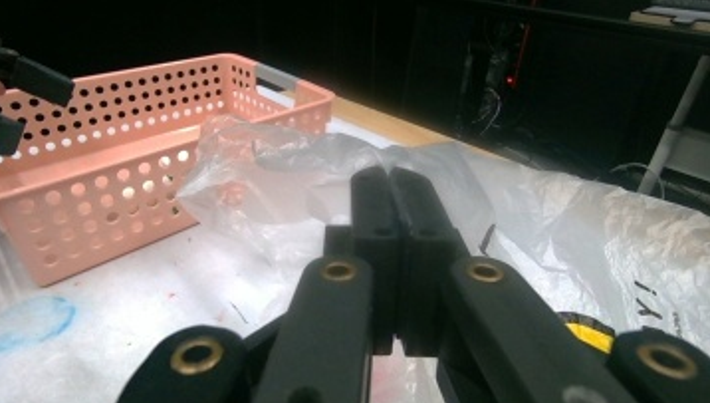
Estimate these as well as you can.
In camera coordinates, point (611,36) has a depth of 35 in.
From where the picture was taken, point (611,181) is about 63 in away.
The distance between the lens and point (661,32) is 33 in.
